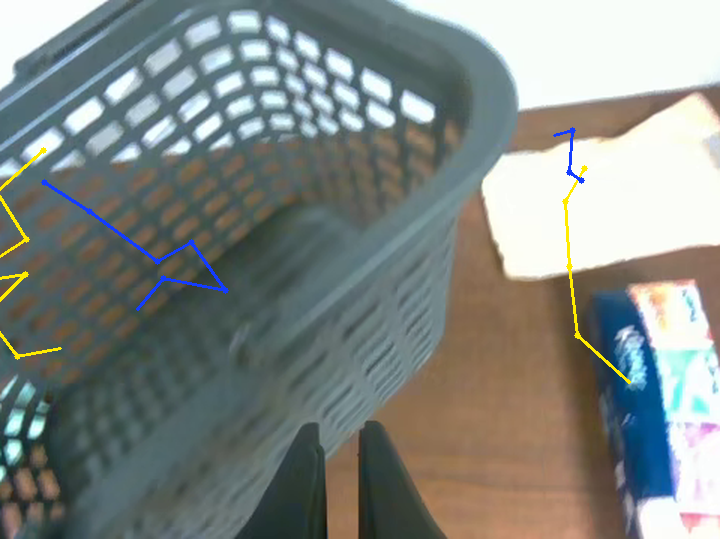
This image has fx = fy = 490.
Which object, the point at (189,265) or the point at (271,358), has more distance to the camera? The point at (189,265).
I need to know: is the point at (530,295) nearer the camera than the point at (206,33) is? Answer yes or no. No.
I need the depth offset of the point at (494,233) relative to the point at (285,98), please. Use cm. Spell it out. Eleven centimetres.
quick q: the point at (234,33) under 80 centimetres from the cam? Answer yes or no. Yes.
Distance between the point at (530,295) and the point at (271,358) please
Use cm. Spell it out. Thirty-four centimetres.
